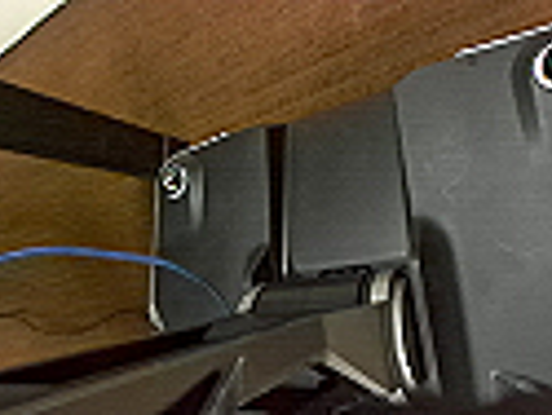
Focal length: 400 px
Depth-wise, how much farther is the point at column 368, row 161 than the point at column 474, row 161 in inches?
4.4 in
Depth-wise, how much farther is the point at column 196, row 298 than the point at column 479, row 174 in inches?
7.7 in
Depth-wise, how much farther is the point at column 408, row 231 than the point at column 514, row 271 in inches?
3.2 in
